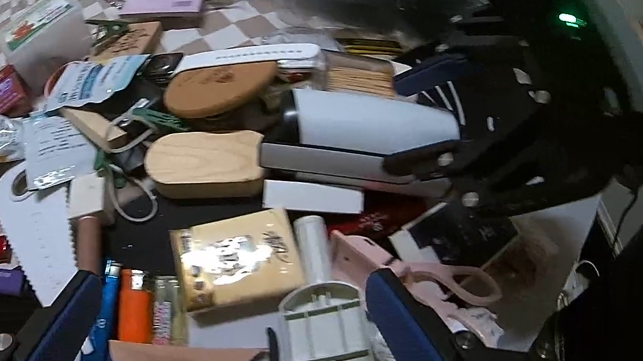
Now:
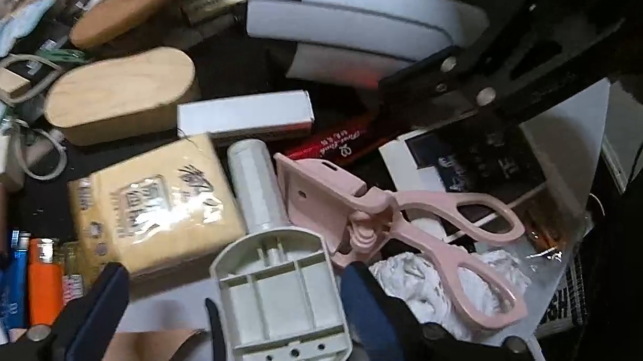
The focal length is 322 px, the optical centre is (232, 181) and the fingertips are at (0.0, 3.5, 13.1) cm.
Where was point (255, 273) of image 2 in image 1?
[309, 312]
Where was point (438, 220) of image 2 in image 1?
[437, 283]
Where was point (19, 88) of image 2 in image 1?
[116, 138]
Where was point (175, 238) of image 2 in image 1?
[256, 282]
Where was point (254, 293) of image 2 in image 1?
[306, 326]
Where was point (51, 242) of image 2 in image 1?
[142, 273]
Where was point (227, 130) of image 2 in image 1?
[302, 209]
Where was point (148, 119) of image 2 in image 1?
[235, 188]
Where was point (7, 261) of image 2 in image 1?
[100, 285]
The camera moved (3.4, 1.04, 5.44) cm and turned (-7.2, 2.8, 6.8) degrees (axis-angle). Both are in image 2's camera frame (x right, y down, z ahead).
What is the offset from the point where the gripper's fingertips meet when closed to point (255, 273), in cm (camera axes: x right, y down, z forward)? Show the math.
In image 1: (309, 312)
Lens distortion: too large to triangulate
Depth: about 12.7 cm
Right of the camera: about 1.0 cm
Down from the camera: about 3.8 cm
Offset = (right, down, depth) - fingertips = (1.0, 3.8, 12.7) - (0.0, 3.5, 13.1) = (1.0, 0.3, -0.4) cm
Is that point where the fingertips would close? yes
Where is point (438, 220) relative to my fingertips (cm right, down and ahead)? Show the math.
In image 1: (437, 283)
Lens distortion: too large to triangulate
Depth: about 12.4 cm
Right of the camera: about 9.4 cm
Down from the camera: about 1.8 cm
Offset = (right, down, depth) - fingertips = (9.4, 1.8, 12.4) - (0.0, 3.5, 13.1) = (9.4, -1.7, -0.7) cm
Is that point where the fingertips would close? no
